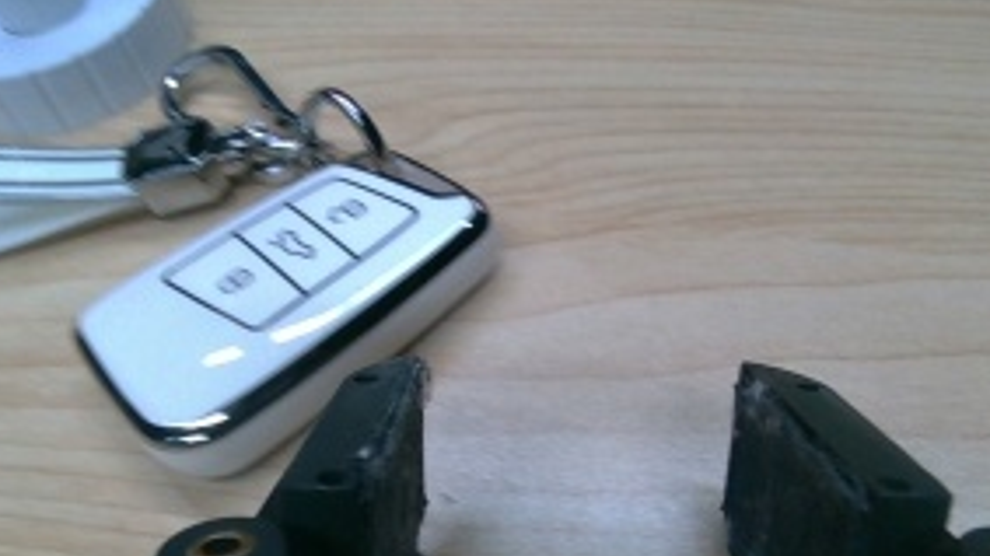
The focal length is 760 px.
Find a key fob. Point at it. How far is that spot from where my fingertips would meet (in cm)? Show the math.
Where the fingertips would meet: at (576, 439), depth ~ 11.2 cm
Key fob: at (225, 337), depth ~ 11.8 cm
Forward = object depth - fingertip depth = 11.8 - 11.2 = 0.6 cm
Right of the fingertips ~ -5.4 cm
Down from the fingertips ~ -1.5 cm
Total distance = sqrt(forward**2 + right**2 + down**2) = sqrt(0.6**2 + (-5.4)**2 + (-1.5)**2) = 5.6 cm
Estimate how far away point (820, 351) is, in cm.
12.7
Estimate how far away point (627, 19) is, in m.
0.178
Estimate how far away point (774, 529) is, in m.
0.083
